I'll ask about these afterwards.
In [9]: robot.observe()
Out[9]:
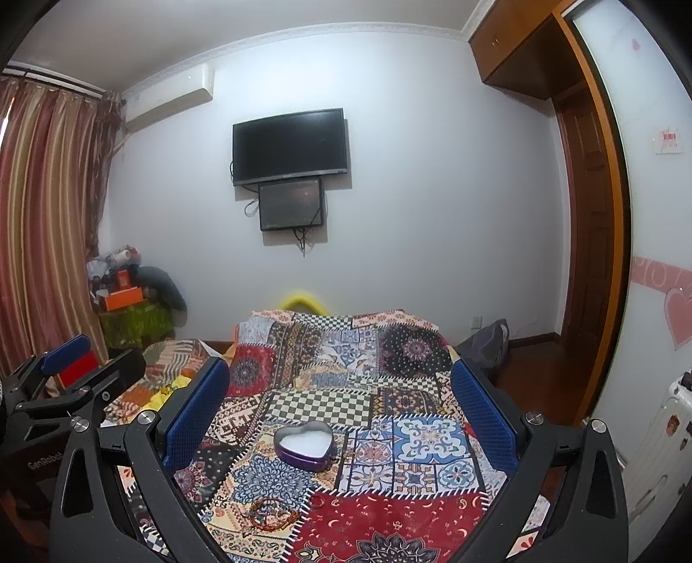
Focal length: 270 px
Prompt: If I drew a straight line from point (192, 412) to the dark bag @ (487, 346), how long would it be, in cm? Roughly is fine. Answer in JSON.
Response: {"answer_cm": 169}

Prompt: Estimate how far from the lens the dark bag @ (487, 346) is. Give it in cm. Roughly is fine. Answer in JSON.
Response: {"answer_cm": 143}

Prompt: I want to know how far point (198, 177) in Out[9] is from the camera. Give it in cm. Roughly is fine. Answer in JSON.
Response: {"answer_cm": 159}

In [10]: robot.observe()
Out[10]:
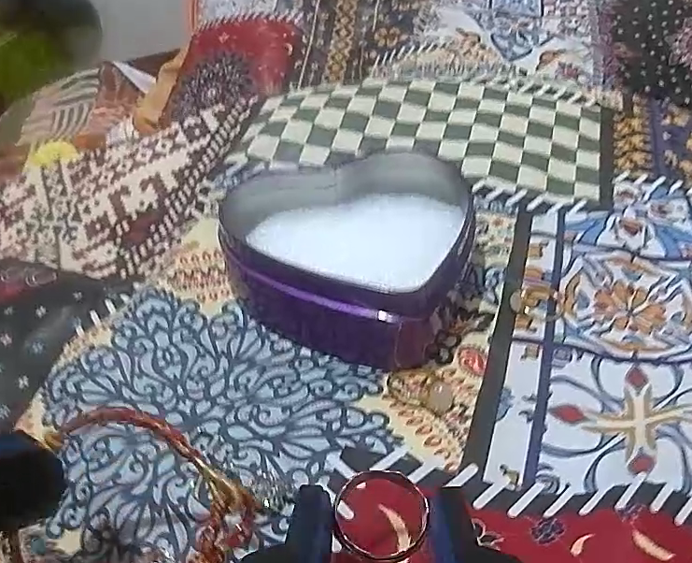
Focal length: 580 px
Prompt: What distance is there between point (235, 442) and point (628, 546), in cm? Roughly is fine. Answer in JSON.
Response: {"answer_cm": 12}

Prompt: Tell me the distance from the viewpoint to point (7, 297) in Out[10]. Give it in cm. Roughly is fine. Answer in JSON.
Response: {"answer_cm": 26}

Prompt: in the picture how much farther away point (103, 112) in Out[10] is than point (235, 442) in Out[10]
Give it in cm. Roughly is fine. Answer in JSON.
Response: {"answer_cm": 82}

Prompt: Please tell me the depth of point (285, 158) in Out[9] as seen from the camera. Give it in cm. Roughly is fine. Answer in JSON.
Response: {"answer_cm": 147}

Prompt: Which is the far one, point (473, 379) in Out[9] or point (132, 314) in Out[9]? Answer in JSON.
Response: {"answer": "point (132, 314) in Out[9]"}

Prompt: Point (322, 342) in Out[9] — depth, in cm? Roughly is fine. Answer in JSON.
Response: {"answer_cm": 94}

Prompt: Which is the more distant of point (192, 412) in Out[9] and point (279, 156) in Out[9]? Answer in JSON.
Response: {"answer": "point (279, 156) in Out[9]"}

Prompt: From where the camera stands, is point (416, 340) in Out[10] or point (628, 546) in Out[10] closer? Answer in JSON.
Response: {"answer": "point (628, 546) in Out[10]"}

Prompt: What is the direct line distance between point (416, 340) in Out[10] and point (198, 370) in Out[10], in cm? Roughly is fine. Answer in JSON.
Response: {"answer_cm": 8}

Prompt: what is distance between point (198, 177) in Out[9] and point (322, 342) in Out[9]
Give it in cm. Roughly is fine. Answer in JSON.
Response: {"answer_cm": 149}

